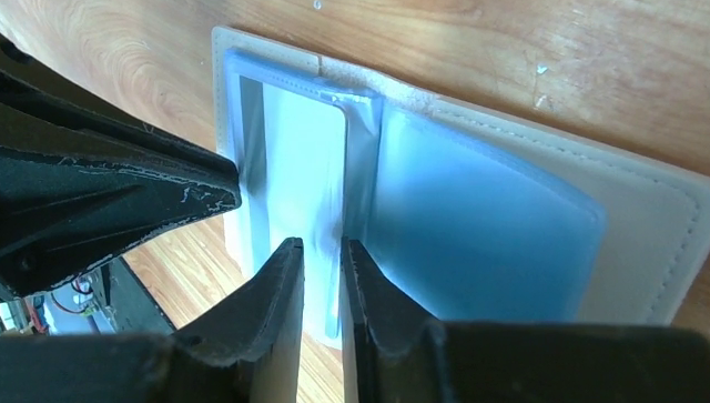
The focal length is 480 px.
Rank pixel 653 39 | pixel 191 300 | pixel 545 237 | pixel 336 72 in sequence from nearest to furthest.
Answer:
1. pixel 653 39
2. pixel 545 237
3. pixel 336 72
4. pixel 191 300

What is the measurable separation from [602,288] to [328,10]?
0.099 metres

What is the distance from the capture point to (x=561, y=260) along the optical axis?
107 millimetres

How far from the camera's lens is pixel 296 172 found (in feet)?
0.518

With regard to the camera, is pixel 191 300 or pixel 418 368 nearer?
pixel 418 368

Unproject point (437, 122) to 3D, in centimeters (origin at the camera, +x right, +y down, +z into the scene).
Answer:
(2.0, -2.0, 12.0)

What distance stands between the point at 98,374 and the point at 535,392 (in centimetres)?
2.9

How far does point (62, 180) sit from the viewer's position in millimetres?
136

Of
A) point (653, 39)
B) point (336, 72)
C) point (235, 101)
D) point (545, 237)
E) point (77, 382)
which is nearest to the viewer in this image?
point (77, 382)

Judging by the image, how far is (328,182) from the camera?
0.148 metres

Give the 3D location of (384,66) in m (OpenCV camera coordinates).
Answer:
(0.008, -0.036, 0.128)

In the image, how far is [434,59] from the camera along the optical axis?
11.7 centimetres

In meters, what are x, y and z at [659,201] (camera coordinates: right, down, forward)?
(0.056, 0.000, 0.092)

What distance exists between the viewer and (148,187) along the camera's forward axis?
0.149 metres

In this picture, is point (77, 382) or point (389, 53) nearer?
point (77, 382)

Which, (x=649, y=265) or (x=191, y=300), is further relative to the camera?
(x=191, y=300)

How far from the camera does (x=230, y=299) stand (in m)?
0.094

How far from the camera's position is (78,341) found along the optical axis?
3.3 cm

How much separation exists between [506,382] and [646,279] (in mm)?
81

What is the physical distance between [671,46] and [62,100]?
0.488 ft

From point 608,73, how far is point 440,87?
3.8cm

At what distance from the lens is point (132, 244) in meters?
0.162

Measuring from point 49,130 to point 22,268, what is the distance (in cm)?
5.5
